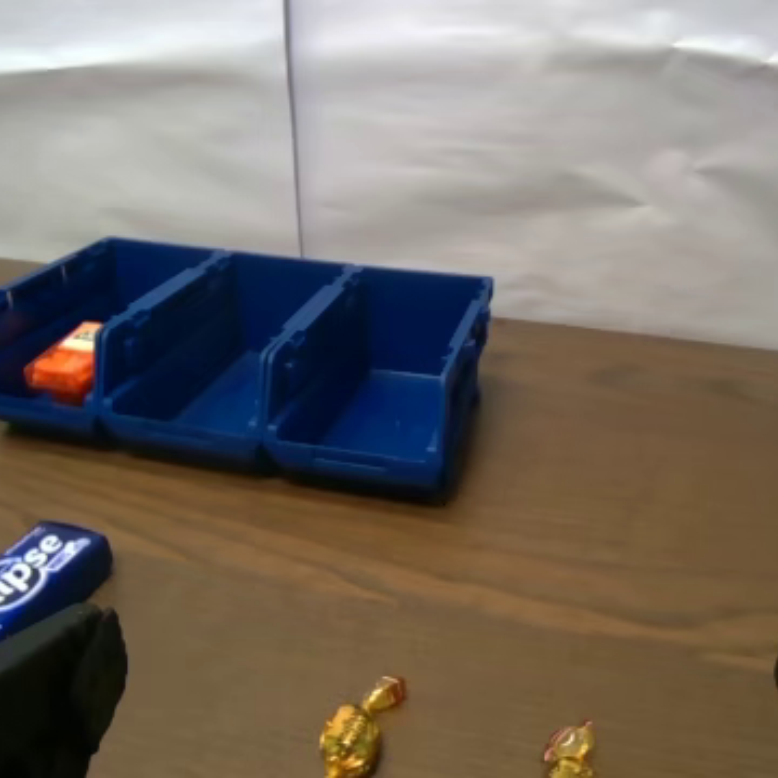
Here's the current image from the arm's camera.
Using the blue tray at pixel column 286, row 364 as the origin, is the blue candy pack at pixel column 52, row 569 up or down along the image's vertical axis?
down
Should the gripper move to the right or to the left in order to line up with the blue tray at pixel column 286, row 364?
left
In the photo, does the blue tray at pixel column 286, row 364 lie right or left of the blue candy pack?
right
Determine whether a 10 cm forward translation of the gripper moves the fingertips beyond the point level with the blue tray at pixel column 286, row 364. Write 1 for yes and 0 for no.
0
